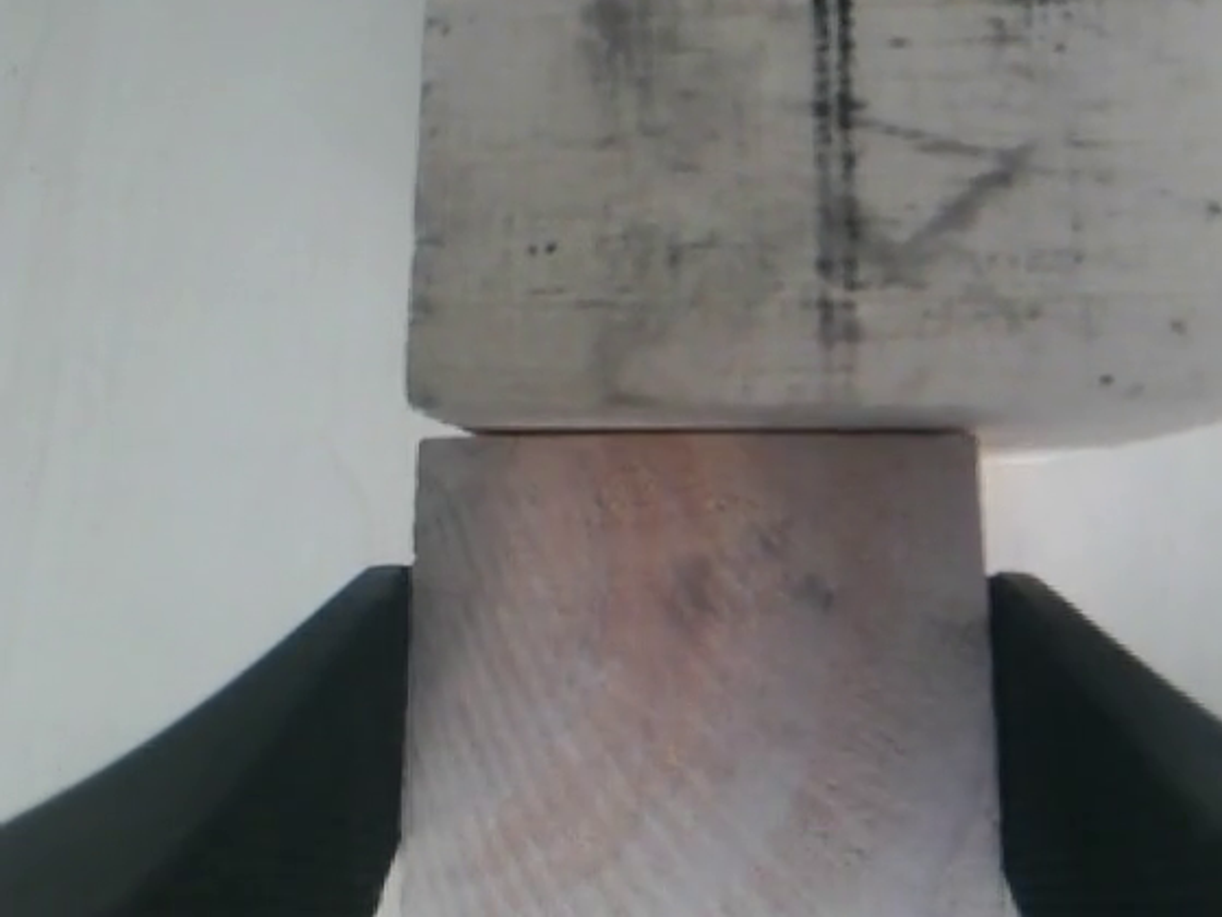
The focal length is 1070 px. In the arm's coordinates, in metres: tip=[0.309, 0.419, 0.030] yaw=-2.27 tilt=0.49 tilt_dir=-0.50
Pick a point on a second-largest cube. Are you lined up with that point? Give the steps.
Second-largest cube: pixel (699, 677)
Spot straight below the gripper: (718, 592)
Gap right in the picture ~ 0.003 m
Gap up in the picture ~ 0.000 m
Picture right, in the arm's axes = (cos(yaw), sin(yaw)) = (cos(-2.27), sin(-2.27)) = (-0.644, -0.765)
Picture up, in the arm's axes = (-sin(yaw), cos(yaw)) = (0.765, -0.644)
Move = gap right * picture right + gap up * picture up = 0.003 * (-0.644, -0.765) + 0.000 * (0.765, -0.644) = (-0.002, -0.002) m
New position = tip + move = (0.309, 0.419) + (-0.002, -0.002) = (0.307, 0.417) m
Length of the move = sqrt((-0.002)**2 + (-0.002)**2) = 0.003 m
Lined up (within 0.02 m)? 0.003 < 0.02, so yes
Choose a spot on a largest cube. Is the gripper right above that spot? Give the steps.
Largest cube: pixel (841, 132)
Spot straight below the gripper: (718, 592)
Gap right in the picture ~ 0.015 m
Gap up in the picture ~ 0.051 m
Picture right, in the arm's axes = (cos(yaw), sin(yaw)) = (cos(-2.27), sin(-2.27)) = (-0.644, -0.765)
Picture up, in the arm's axes = (-sin(yaw), cos(yaw)) = (0.765, -0.644)
Move = gap right * picture right + gap up * picture up = 0.015 * (-0.644, -0.765) + 0.051 * (0.765, -0.644) = (0.029, -0.044) m
New position = tip + move = (0.309, 0.419) + (0.029, -0.044) = (0.338, 0.375) m
Length of the move = sqrt(0.029**2 + (-0.044)**2) = 0.053 m
Lined up (within 0.02 m)? 0.053 >= 0.02, so no
